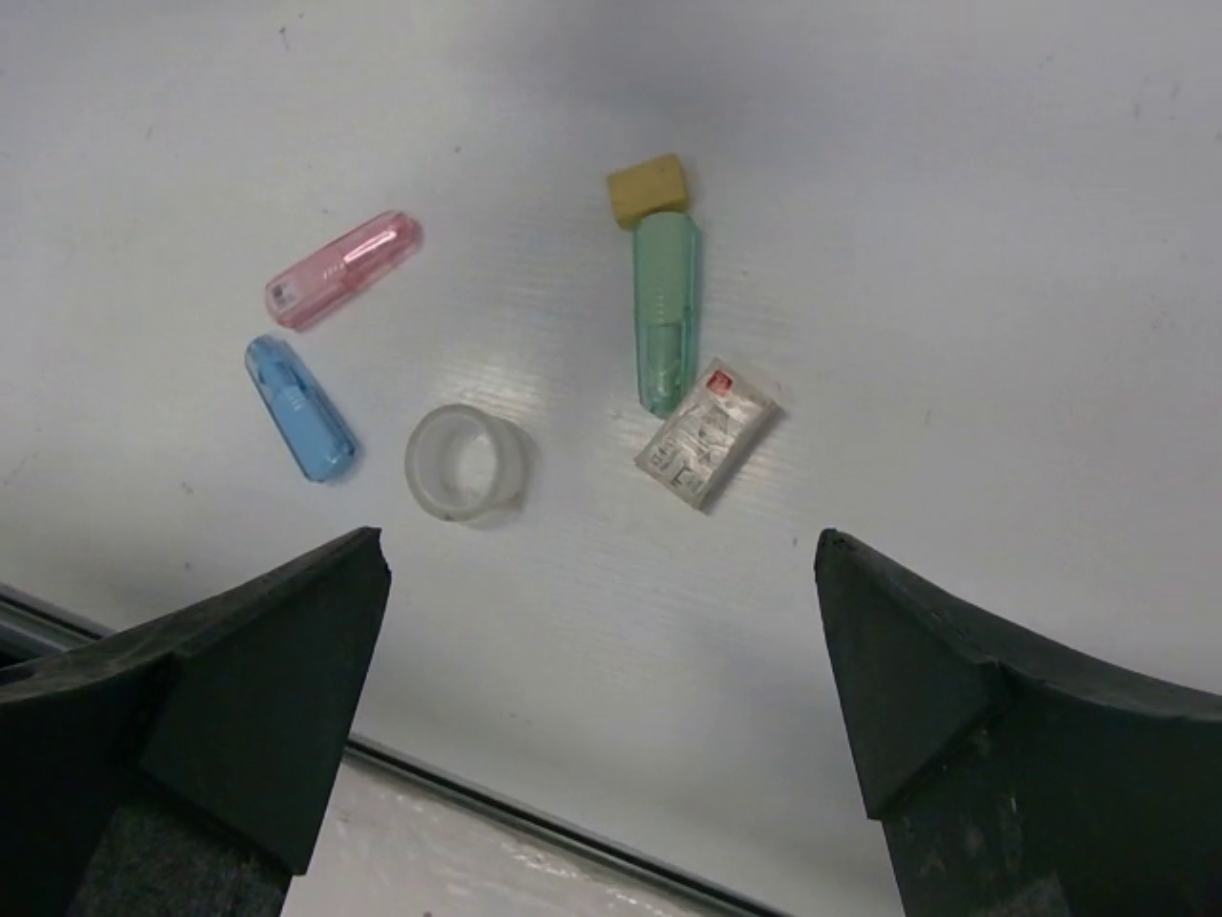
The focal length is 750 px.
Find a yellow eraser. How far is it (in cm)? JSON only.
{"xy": [646, 190], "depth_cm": 31.8}
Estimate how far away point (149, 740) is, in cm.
7.7
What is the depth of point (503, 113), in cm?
35.8
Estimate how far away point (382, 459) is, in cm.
35.4
